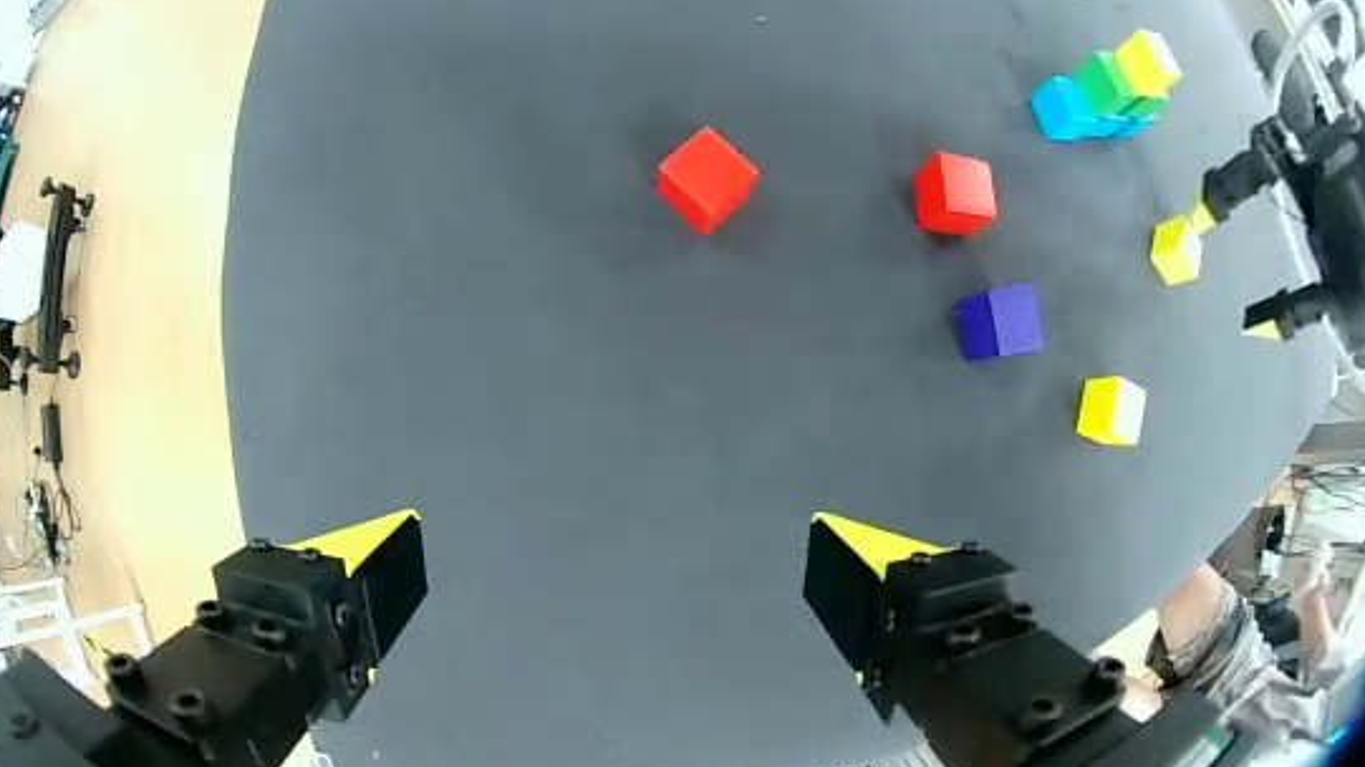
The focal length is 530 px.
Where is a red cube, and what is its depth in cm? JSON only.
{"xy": [702, 177], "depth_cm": 20.9}
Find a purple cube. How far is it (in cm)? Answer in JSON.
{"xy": [1000, 321], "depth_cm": 18.9}
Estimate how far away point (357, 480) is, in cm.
23.0
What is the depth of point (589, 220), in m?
0.239
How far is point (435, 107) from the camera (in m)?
0.255
